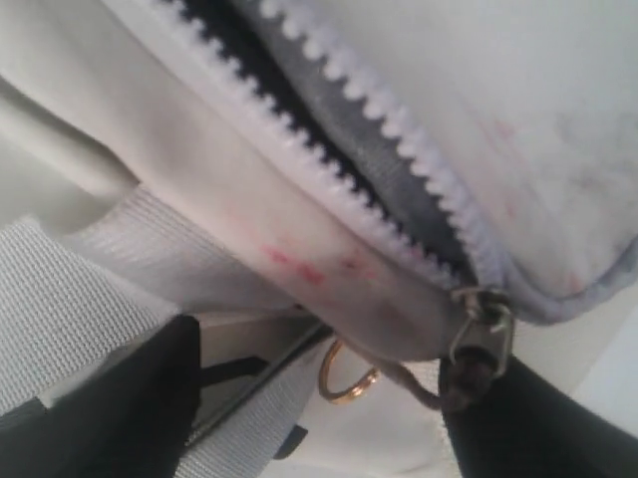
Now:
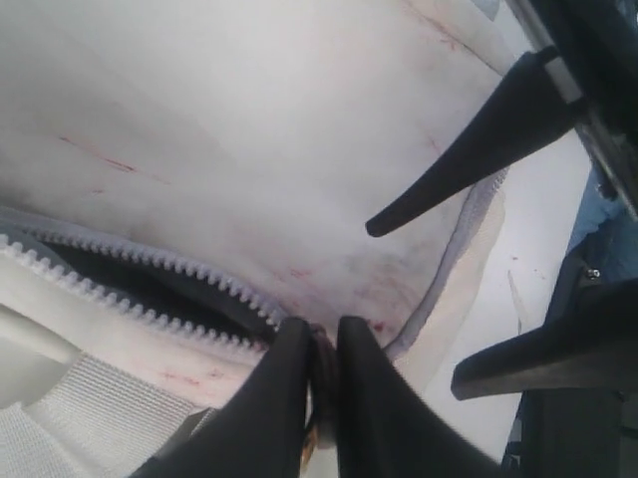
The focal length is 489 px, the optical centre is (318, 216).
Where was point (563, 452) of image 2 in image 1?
out of view
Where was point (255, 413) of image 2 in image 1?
on the gripper
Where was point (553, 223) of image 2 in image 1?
out of view
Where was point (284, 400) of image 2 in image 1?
on the gripper
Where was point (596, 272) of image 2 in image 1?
out of view
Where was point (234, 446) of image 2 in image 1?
on the gripper
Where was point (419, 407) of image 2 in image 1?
on the gripper
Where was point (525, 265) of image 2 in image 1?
out of view
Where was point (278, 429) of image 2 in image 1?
on the gripper
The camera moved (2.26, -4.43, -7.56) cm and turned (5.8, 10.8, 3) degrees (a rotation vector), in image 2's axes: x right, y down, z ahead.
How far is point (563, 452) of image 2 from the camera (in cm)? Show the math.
Same point in image 1: out of view, so can't triangulate
Estimated depth ~ 37.8 cm
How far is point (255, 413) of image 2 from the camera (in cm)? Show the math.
Same point in image 1: it moves with the camera, so can't triangulate
Estimated depth ~ 7.5 cm
